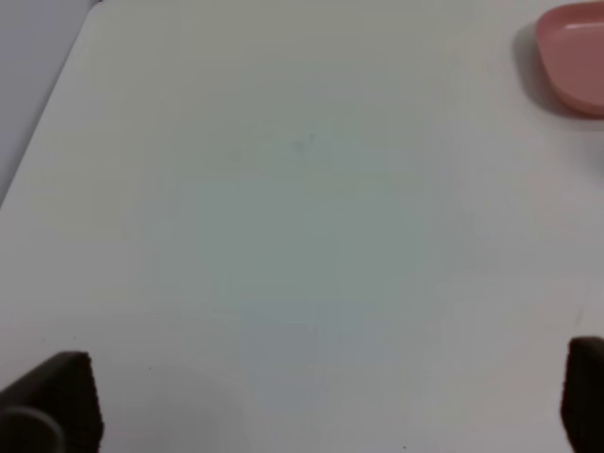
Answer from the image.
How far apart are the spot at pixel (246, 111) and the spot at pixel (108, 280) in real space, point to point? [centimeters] About 19cm.
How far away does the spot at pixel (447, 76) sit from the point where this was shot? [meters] I'd estimate 0.52m.
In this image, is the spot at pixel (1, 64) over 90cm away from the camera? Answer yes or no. no
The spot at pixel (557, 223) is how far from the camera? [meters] It's 0.41m away.
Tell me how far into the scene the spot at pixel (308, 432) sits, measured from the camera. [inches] Maybe 13in.
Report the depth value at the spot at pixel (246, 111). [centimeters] I'd say 50cm.
